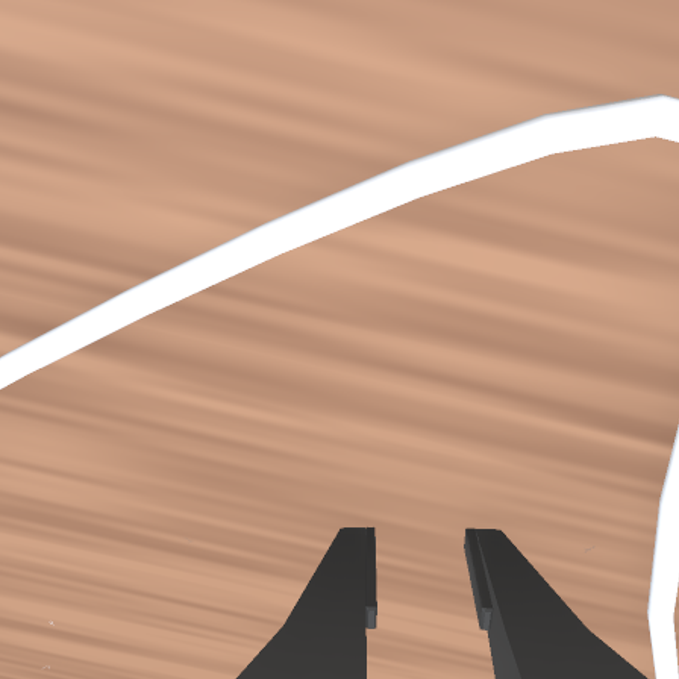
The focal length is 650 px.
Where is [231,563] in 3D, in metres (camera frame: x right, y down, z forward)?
(-0.020, 0.042, 0.122)

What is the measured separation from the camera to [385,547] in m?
0.114

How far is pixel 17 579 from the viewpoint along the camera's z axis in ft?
0.442

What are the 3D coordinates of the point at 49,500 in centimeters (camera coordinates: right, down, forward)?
(-5.2, 2.9, 11.8)

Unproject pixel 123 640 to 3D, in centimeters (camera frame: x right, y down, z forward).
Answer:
(-4.7, 6.6, 14.4)

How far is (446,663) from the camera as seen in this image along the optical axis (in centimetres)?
13.3

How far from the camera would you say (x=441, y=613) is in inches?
4.85

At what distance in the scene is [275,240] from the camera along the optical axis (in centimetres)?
7.7

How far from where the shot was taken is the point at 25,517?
122mm

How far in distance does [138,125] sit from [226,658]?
0.115 metres

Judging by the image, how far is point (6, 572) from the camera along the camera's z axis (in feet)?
0.438

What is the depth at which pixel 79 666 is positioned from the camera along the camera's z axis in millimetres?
153

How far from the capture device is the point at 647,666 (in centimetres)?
12.5
